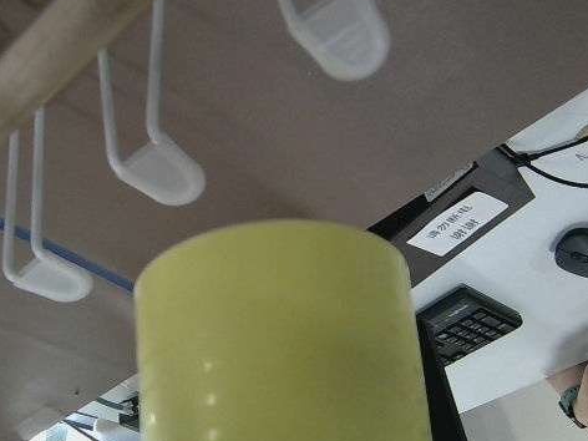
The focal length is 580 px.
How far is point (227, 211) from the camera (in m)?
0.42
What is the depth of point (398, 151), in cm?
39.3
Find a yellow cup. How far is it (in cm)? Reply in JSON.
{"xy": [282, 381], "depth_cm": 10.9}
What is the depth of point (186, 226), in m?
0.43
